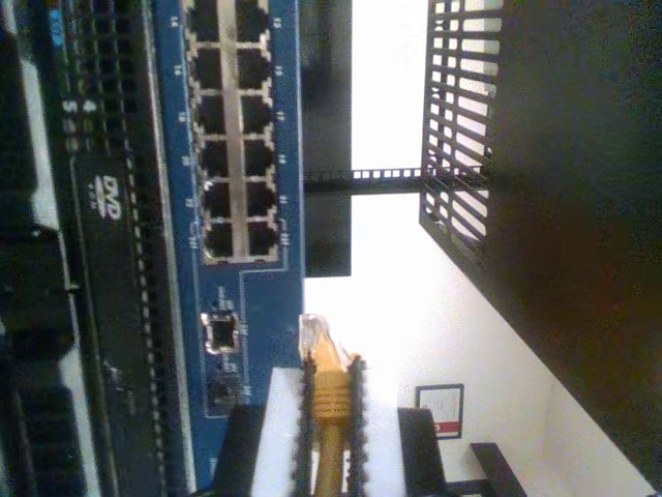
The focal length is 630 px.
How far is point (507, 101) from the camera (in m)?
0.434
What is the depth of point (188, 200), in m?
0.211
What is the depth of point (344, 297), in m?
3.982
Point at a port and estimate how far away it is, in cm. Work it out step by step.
Position in the image: (253, 66)
Edges: (253, 49), (253, 88)
Size in pixels = 88 - 49 = 39 px
Real size: about 1.2 cm
Distance from the camera = focal length * real size / size in pixels = 630 * 1.2 / 39 = 19.4 cm
